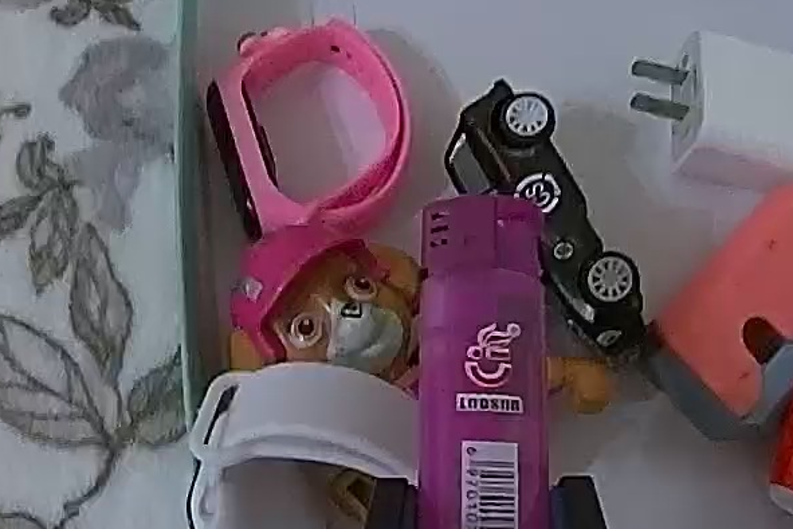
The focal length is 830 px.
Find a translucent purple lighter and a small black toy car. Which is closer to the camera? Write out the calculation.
Translucent purple lighter: pixel (479, 322), depth: about 12.8 cm
Small black toy car: pixel (502, 148), depth: about 19.6 cm
Comparison: 12.8 < 19.6
Closer to the camera: translucent purple lighter
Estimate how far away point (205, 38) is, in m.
0.224
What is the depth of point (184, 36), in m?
0.198
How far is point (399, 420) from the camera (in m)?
0.153
